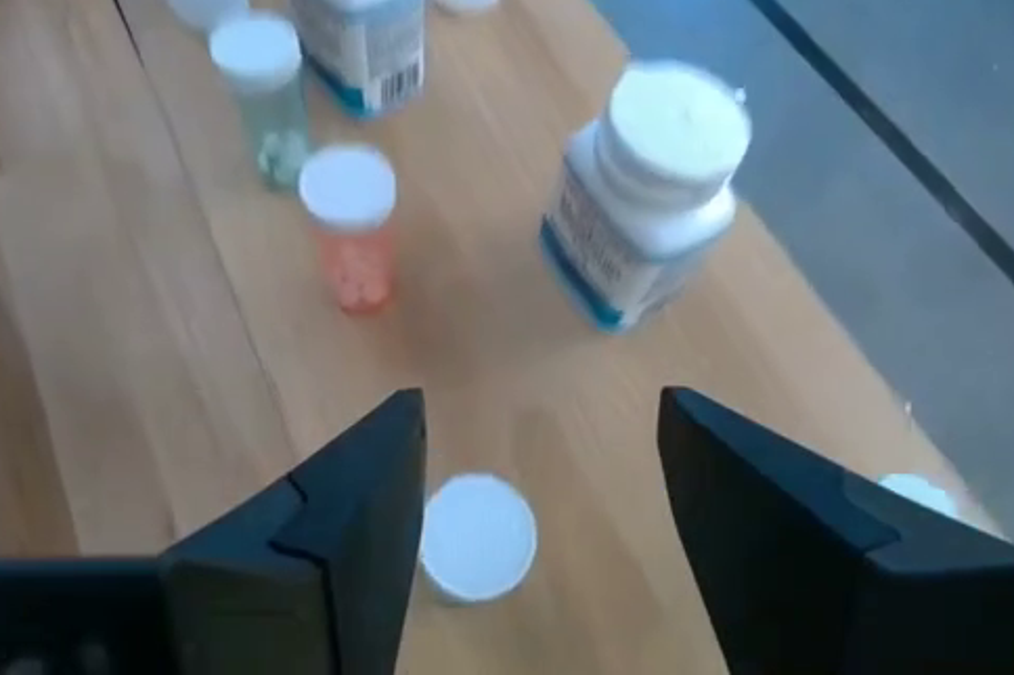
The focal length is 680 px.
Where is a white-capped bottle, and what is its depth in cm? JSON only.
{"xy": [476, 537], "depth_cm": 14.9}
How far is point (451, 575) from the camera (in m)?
0.145
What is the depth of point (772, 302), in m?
0.258
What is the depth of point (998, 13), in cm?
192.7
